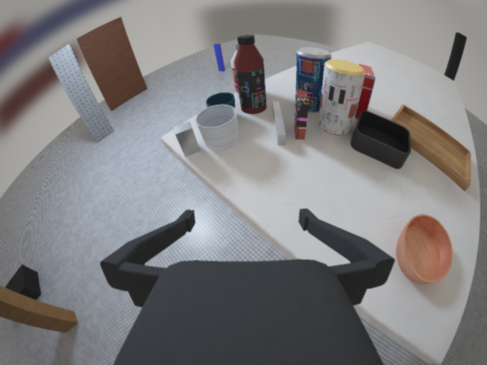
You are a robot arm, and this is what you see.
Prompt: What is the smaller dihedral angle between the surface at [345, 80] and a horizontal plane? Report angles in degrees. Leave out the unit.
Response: 90

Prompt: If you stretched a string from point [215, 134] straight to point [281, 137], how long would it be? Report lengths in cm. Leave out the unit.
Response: 10.2

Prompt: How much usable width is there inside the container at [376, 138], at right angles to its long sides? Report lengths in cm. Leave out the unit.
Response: 8.0

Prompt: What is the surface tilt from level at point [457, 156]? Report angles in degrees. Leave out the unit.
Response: 0

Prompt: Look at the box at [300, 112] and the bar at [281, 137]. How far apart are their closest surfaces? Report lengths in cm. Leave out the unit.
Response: 1.8

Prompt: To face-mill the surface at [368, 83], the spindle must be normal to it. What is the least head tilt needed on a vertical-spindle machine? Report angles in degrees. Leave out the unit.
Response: 90

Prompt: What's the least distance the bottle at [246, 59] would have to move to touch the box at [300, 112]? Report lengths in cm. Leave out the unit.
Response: 8.0

